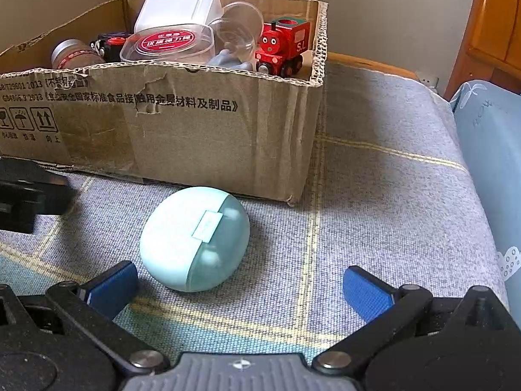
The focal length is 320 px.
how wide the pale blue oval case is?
50 millimeters.

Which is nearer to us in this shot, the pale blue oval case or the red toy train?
The pale blue oval case.

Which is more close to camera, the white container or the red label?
The red label.

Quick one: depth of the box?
159 millimeters.

